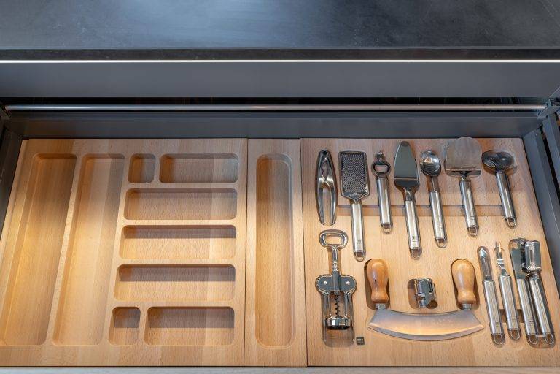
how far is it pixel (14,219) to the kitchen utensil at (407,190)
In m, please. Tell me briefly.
0.82 m
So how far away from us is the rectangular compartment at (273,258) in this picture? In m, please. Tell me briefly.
Approximately 1.25 m.
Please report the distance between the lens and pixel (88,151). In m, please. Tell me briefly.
That's 1.33 m.
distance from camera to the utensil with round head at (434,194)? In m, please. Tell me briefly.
The utensil with round head at (434,194) sits about 1.28 m away.
